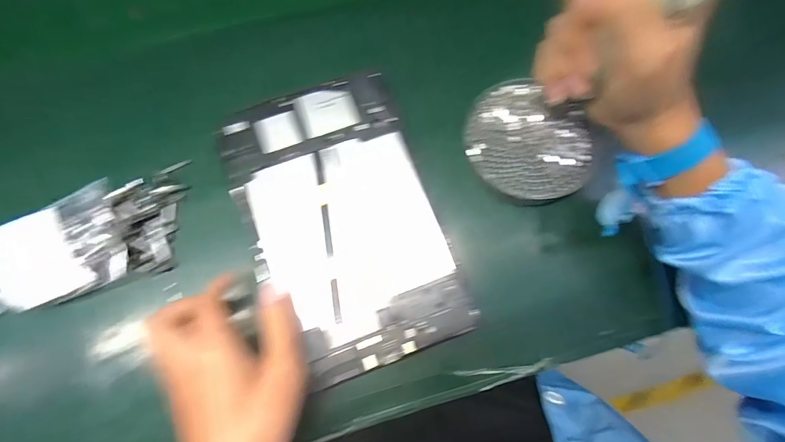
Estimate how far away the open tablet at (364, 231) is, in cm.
31.4
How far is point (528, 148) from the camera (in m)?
0.328
